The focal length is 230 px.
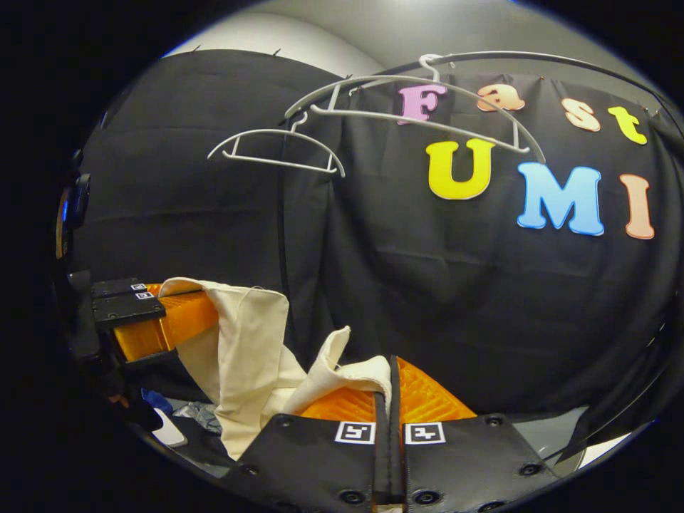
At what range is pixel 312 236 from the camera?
4.053 feet

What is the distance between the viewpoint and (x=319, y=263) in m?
1.210

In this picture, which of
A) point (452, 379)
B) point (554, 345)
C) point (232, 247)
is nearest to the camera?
point (554, 345)

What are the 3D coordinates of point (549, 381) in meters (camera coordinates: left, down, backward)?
(-0.861, 0.636, -0.529)

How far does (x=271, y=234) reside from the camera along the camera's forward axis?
119.6 cm

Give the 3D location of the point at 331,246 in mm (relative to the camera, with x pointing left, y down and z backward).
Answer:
(53, -59, -1151)

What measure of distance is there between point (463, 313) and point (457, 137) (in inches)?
33.48

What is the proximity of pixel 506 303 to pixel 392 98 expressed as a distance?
127.3 cm

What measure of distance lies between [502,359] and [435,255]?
0.592 m

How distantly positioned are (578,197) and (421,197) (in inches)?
26.00

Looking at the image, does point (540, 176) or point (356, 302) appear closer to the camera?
point (540, 176)

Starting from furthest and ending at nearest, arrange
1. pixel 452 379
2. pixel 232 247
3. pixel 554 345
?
1. pixel 232 247
2. pixel 452 379
3. pixel 554 345

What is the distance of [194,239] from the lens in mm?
927

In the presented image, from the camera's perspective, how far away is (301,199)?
3.838 feet

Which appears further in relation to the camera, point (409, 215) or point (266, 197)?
point (266, 197)

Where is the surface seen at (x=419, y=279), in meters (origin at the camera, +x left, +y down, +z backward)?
(-0.317, 0.109, -0.897)

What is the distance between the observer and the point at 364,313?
3.406ft

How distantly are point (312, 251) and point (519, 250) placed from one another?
98.5cm

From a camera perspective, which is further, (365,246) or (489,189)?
(365,246)

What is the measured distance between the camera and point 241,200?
106.7 centimetres

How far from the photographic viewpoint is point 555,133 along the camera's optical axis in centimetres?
46.8

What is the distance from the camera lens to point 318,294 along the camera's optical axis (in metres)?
1.194

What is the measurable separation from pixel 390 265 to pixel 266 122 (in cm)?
102.0
